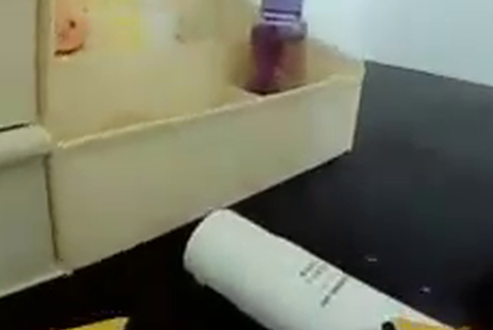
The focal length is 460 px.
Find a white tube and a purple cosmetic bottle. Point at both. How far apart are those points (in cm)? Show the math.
White tube: at (332, 315), depth ~ 12.5 cm
Purple cosmetic bottle: at (278, 33), depth ~ 27.3 cm
Gap in the image plane ~ 11.1 cm
Depth gap = 27.3 - 12.5 = 14.8 cm
Distance = sqrt(gap in the image plane**2 + depth gap**2) = sqrt(11.1**2 + 14.8**2) = 18.5 cm
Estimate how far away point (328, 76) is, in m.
0.31
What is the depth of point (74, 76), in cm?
21.1
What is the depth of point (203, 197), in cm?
20.9
